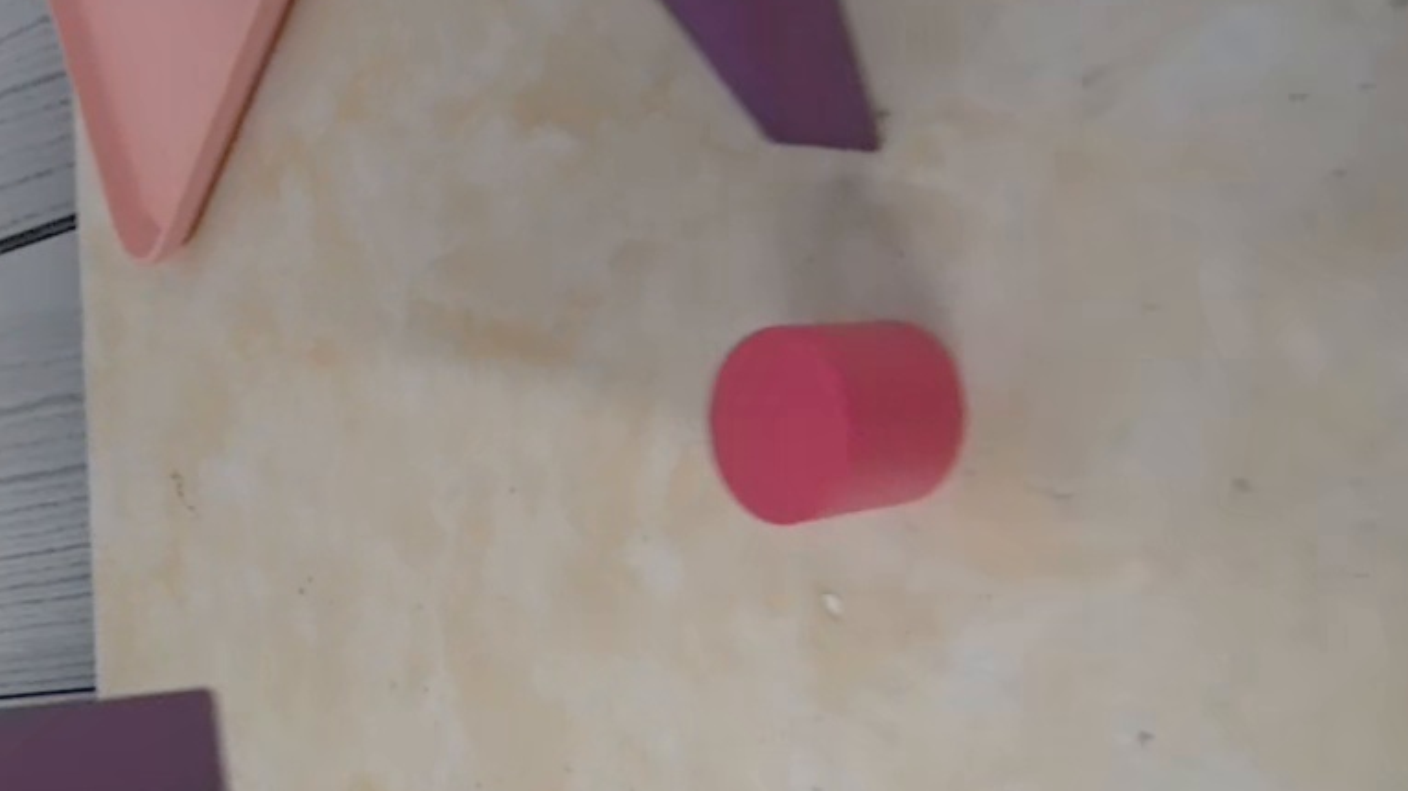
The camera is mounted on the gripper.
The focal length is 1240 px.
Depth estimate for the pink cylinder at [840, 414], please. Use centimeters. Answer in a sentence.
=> The camera sees the pink cylinder at [840, 414] at a depth of 18.7 centimeters.
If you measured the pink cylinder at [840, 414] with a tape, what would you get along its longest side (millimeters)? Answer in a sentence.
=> The overall length of the pink cylinder at [840, 414] works out to 41 millimeters.
